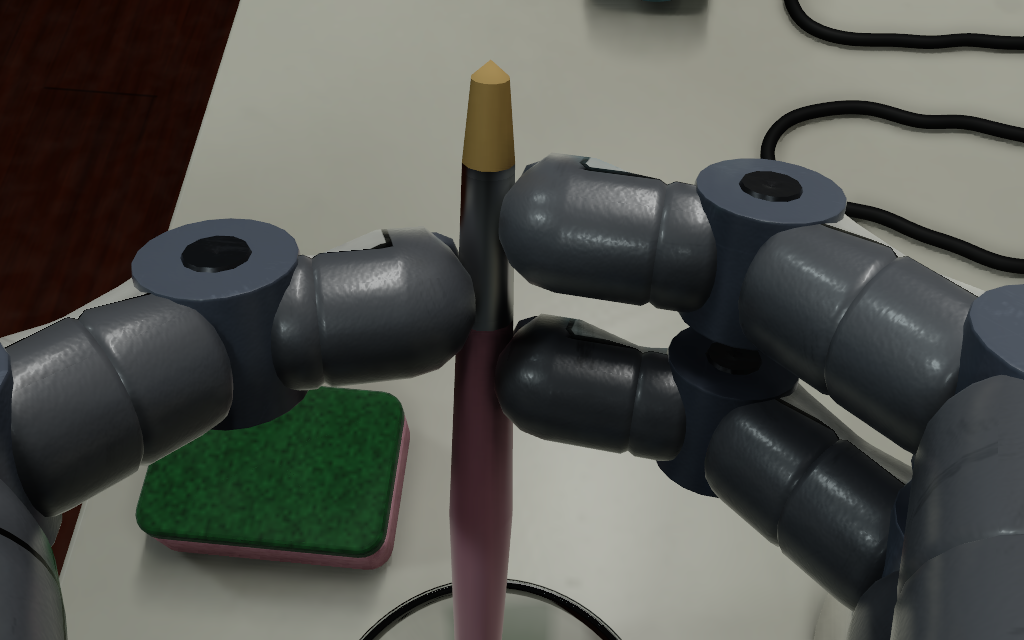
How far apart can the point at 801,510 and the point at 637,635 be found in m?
0.21

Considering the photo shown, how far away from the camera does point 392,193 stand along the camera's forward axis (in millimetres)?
371

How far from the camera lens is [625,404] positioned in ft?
0.36

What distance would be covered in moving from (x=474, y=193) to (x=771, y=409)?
0.04 meters

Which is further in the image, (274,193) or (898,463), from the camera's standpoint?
(274,193)

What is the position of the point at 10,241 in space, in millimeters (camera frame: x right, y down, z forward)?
(-758, -119, 1352)

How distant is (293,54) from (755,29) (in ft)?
0.69

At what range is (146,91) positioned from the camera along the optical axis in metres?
1.48

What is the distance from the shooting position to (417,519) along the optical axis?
0.31 metres

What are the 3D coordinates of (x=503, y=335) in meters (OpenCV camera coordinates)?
(-0.001, 0.002, 0.116)

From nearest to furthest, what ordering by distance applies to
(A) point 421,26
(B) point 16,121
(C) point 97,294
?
(A) point 421,26, (C) point 97,294, (B) point 16,121

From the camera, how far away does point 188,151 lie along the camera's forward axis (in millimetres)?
1428

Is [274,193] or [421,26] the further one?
[421,26]

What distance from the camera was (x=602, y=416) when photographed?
0.11m

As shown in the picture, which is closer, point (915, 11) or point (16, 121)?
point (915, 11)

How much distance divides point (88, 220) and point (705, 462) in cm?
143.9

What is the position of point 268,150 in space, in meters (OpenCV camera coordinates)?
(-0.104, -0.072, 0.381)

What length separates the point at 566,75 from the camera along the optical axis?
1.312 feet

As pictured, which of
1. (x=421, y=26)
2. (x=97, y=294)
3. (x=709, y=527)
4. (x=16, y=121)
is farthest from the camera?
(x=16, y=121)

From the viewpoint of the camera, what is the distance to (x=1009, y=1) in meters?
0.42

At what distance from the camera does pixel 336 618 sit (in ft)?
0.97

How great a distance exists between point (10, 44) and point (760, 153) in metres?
1.55

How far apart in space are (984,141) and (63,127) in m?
1.43
